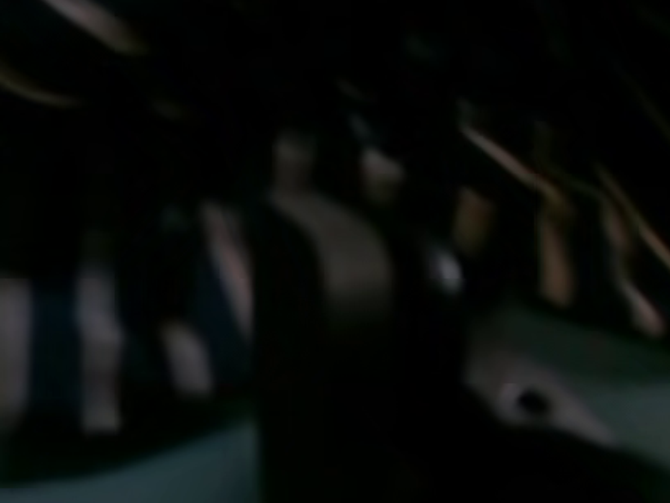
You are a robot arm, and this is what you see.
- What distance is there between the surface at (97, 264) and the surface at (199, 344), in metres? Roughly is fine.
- 0.04m
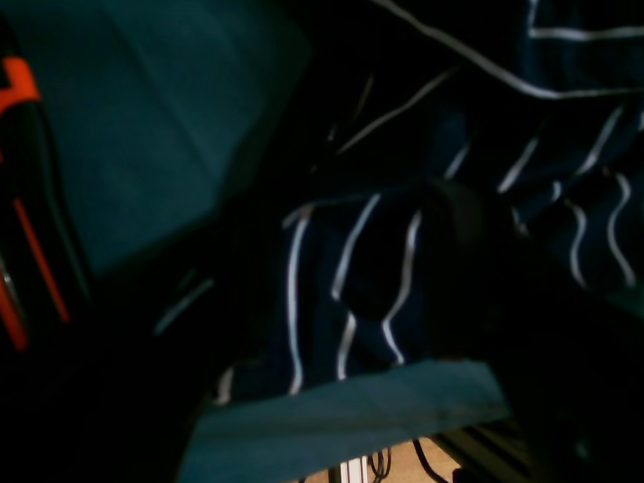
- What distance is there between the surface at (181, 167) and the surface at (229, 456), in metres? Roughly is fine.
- 0.12m
